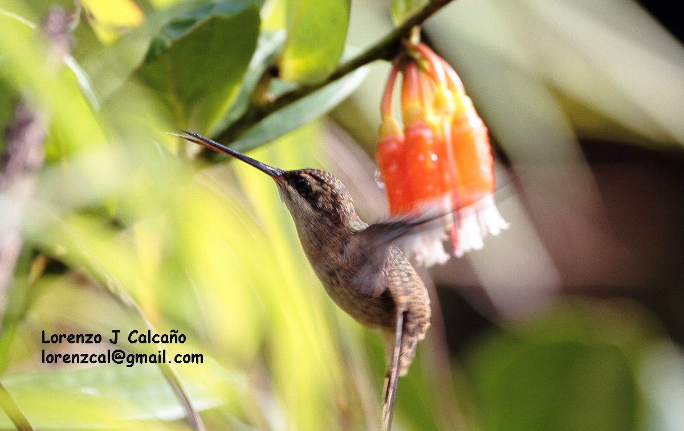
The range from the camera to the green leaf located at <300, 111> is 28.6 cm.
